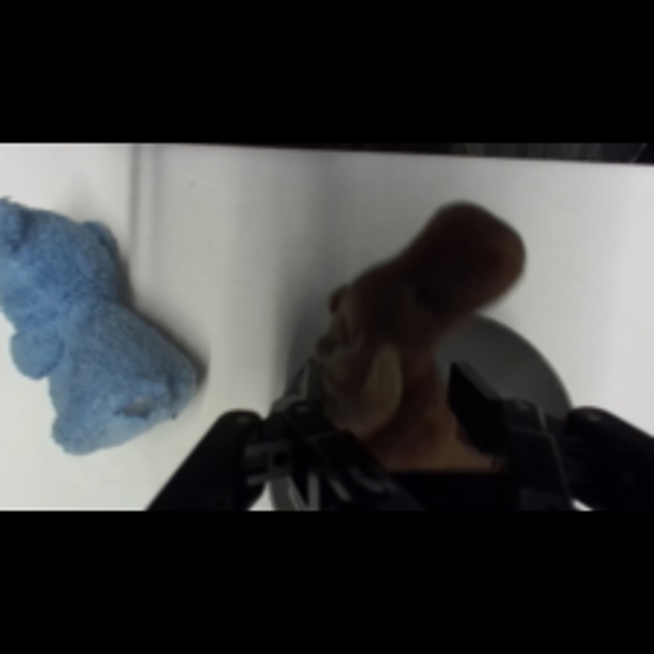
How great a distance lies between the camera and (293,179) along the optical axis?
0.247m

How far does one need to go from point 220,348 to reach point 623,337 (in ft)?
0.978

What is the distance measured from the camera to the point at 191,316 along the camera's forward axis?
249 mm

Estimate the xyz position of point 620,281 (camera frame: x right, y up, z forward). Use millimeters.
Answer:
(217, 37, 262)

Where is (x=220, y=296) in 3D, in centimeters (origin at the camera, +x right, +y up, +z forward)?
(-7.6, 2.5, 24.9)

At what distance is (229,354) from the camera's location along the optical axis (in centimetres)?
25.2

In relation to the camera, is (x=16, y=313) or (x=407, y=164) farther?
(x=407, y=164)

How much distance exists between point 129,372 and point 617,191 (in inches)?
13.76

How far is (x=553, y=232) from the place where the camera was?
25.7 cm

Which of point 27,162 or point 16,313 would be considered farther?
point 27,162

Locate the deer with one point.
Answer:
[416, 328]

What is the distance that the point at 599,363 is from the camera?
0.870 feet

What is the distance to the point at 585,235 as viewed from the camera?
0.847ft

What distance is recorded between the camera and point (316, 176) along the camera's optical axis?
24.7 centimetres

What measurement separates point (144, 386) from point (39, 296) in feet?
0.264

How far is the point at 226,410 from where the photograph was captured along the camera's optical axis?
10.01 inches

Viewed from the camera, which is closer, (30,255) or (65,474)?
(30,255)
